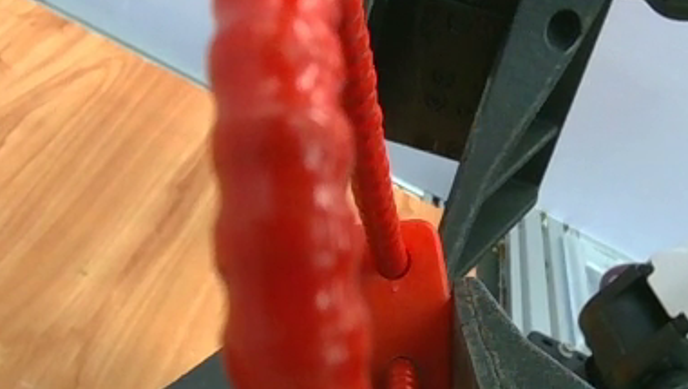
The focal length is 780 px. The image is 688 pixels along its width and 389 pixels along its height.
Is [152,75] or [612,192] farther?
[612,192]

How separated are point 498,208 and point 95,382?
0.315m

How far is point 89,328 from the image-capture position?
0.471 meters

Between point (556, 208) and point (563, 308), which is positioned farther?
point (556, 208)

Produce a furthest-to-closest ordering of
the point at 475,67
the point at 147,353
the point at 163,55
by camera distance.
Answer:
the point at 163,55
the point at 147,353
the point at 475,67

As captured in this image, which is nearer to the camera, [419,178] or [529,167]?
[529,167]

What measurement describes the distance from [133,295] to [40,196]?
0.318ft

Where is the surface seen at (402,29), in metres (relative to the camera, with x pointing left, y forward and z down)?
(-0.016, 0.206, -0.043)

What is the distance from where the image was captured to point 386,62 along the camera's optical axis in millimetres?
212

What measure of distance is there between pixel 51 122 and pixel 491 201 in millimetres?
469

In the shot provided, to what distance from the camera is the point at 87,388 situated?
0.440m

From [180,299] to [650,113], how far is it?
0.504m

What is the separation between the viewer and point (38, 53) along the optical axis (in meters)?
0.652

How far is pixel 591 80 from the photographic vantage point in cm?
75.8

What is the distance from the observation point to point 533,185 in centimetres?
22.0

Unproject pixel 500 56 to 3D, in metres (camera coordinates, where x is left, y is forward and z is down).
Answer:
(-0.037, 0.181, -0.032)

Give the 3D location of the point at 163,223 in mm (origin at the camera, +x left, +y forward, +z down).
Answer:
(127, 568, 20)

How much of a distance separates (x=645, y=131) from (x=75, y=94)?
538 mm

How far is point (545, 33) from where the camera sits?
176mm

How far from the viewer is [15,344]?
441mm

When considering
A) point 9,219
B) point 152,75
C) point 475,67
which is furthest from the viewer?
point 152,75

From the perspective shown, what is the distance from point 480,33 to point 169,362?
1.115 feet

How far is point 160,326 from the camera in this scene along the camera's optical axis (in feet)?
1.624
